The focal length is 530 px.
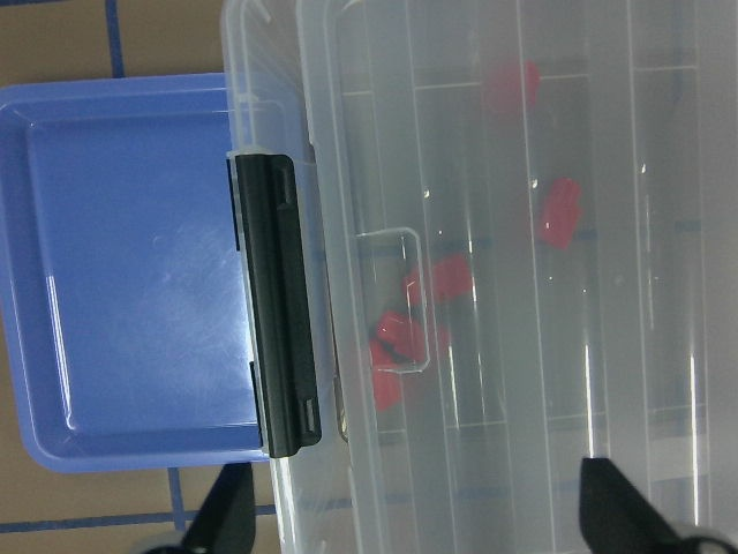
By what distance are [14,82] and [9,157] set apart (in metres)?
0.068

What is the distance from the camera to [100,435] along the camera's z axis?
0.484 meters

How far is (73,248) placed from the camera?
46.5cm

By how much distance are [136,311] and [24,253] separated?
101mm

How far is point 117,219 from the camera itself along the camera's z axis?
463mm

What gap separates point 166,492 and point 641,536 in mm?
477

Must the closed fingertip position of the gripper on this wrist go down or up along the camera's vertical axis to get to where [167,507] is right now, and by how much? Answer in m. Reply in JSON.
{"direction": "down", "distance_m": 0.154}

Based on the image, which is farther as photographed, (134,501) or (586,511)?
(134,501)

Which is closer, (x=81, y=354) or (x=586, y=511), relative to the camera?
(x=586, y=511)

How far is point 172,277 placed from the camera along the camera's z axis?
470 mm

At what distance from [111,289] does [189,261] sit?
0.074 meters

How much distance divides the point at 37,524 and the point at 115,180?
33.0 centimetres

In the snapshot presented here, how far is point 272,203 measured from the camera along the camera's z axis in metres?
0.297

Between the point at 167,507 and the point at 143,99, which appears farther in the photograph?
the point at 167,507

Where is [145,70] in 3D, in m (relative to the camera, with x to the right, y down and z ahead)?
(-0.190, -0.175, 0.449)

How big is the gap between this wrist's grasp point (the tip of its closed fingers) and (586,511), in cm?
4.8

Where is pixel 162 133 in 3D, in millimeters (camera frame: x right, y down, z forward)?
(-178, -124, 454)

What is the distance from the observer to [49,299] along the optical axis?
0.468 meters

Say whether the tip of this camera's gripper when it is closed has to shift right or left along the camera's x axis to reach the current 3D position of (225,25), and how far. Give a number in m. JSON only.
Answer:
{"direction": "left", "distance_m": 0.092}

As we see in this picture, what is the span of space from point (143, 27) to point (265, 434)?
0.355 m

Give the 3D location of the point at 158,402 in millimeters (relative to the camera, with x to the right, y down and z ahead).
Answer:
(-193, 111, 483)

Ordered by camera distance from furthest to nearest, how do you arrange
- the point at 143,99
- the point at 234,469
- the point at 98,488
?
the point at 98,488 > the point at 143,99 > the point at 234,469

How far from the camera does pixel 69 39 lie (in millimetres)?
446

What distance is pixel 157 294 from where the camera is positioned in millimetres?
471

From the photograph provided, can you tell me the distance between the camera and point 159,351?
1.567 feet

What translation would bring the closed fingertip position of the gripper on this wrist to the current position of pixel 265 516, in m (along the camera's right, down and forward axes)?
(-0.111, 0.162, 0.335)

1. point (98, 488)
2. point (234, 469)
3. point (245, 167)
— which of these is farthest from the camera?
point (98, 488)
